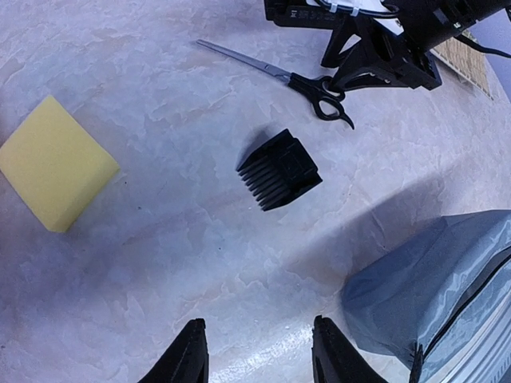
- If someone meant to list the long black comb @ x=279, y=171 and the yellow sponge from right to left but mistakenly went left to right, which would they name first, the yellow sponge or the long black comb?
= the yellow sponge
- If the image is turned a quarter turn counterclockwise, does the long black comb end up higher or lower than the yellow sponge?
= higher
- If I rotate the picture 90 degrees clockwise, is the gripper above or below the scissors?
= above
